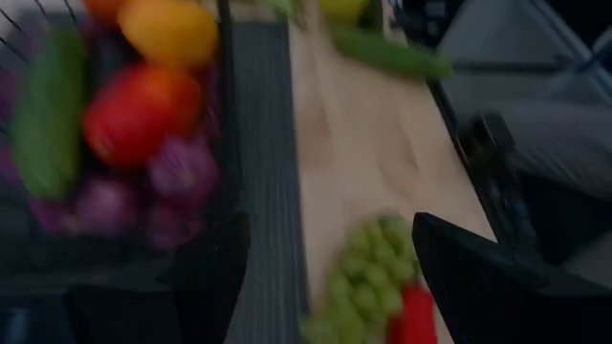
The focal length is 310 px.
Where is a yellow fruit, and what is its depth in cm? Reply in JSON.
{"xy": [168, 28], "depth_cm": 23.5}
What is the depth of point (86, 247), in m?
0.248
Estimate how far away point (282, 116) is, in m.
0.357
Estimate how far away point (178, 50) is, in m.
0.247
